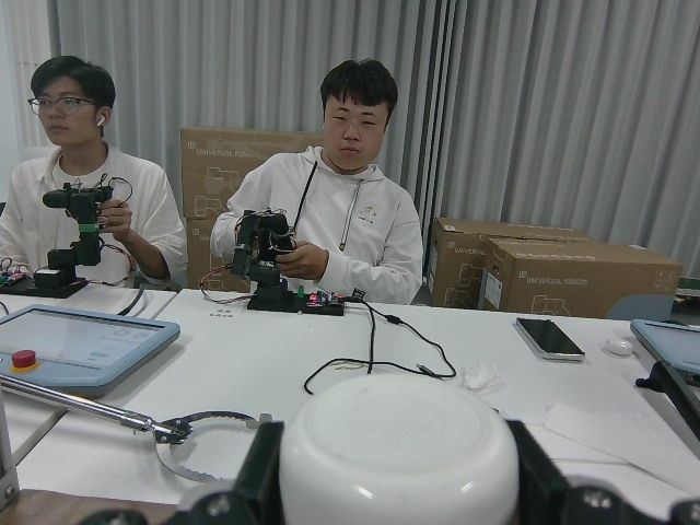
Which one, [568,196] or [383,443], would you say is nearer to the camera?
[383,443]

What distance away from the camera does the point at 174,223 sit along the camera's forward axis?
1511mm

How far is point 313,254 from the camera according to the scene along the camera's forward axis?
1.217 metres

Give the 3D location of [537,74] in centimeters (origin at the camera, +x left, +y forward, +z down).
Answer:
(-112.7, 309.2, -114.2)

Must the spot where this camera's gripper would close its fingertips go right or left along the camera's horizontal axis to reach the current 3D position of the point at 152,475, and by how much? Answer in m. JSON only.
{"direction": "left", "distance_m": 0.238}

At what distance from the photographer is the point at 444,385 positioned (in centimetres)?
14.5

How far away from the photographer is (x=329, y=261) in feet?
4.127

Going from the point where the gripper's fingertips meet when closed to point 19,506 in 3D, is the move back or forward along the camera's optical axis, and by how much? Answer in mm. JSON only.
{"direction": "forward", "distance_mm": 255}

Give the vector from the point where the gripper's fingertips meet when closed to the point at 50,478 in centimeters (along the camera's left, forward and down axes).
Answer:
(34.4, 39.7, 18.0)

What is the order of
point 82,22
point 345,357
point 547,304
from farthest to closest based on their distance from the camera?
point 82,22 → point 547,304 → point 345,357

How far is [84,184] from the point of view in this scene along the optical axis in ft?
4.563

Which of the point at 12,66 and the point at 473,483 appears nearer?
the point at 473,483

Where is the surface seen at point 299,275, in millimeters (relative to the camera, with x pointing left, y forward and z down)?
(126, 1207, 30)

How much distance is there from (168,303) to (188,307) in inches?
1.78

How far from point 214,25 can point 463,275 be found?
2061mm

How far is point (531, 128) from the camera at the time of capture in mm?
3180

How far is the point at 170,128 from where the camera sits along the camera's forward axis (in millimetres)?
3117

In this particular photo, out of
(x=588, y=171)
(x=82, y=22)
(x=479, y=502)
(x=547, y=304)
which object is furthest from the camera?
(x=588, y=171)

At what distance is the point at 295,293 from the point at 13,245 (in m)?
0.892

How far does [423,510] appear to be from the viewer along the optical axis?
0.102 metres

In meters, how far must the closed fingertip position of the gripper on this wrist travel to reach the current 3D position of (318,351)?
0.735

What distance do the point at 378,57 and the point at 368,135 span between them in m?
1.960

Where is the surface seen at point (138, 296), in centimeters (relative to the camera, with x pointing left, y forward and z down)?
(42.6, 101.3, 6.9)

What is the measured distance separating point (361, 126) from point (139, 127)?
2303 mm

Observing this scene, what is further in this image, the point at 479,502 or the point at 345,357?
the point at 345,357

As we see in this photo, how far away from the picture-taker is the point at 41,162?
4.662 feet

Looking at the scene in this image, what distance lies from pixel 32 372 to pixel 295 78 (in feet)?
8.808
